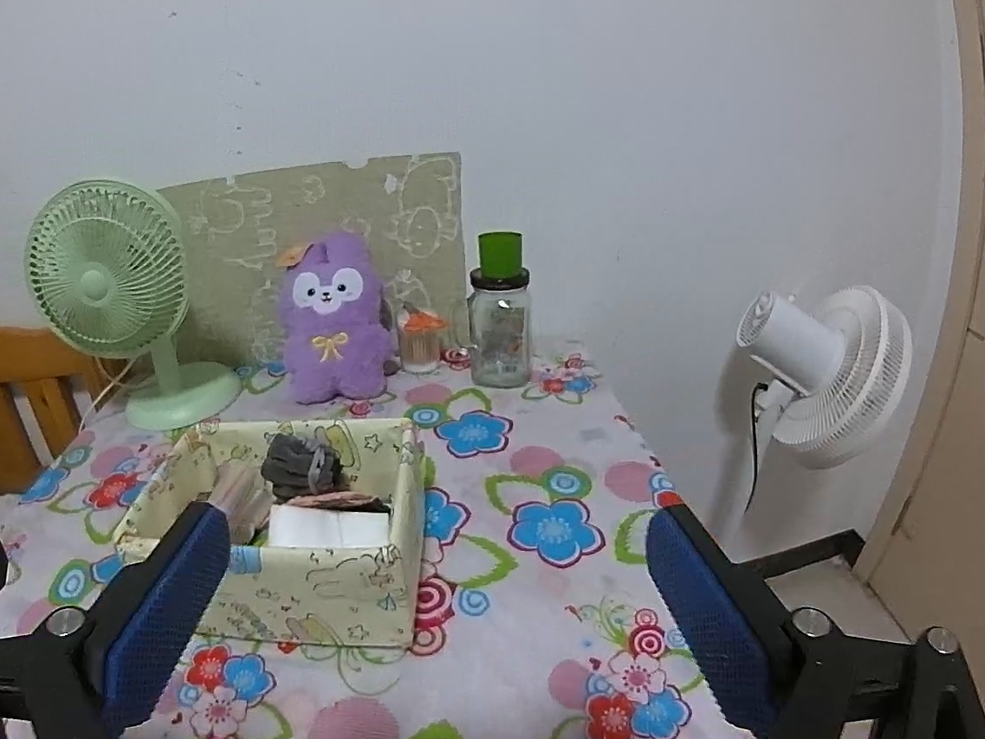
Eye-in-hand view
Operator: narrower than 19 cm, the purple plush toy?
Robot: Yes
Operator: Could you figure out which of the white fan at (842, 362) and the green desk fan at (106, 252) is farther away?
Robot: The white fan is further away.
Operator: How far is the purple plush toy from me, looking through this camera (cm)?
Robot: 63.8 cm.
